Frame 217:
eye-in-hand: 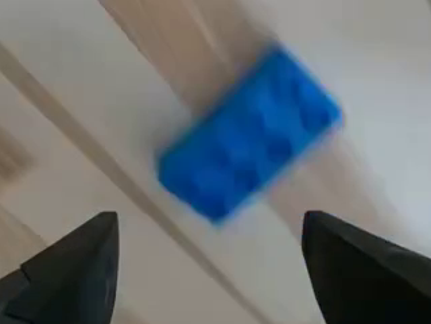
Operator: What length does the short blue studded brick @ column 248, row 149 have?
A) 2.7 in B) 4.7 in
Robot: A) 2.7 in
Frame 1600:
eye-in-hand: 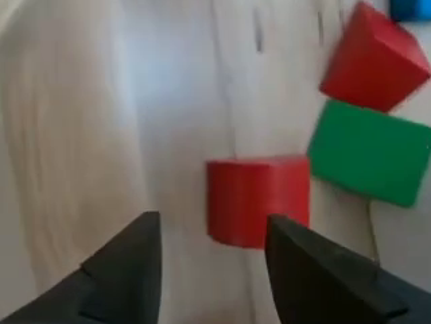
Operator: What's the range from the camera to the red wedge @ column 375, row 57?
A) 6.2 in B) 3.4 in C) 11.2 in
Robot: A) 6.2 in
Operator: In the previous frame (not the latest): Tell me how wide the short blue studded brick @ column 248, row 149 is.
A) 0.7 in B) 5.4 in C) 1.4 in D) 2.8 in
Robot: C) 1.4 in
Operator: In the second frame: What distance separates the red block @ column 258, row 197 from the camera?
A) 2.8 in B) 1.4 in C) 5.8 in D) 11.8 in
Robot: C) 5.8 in
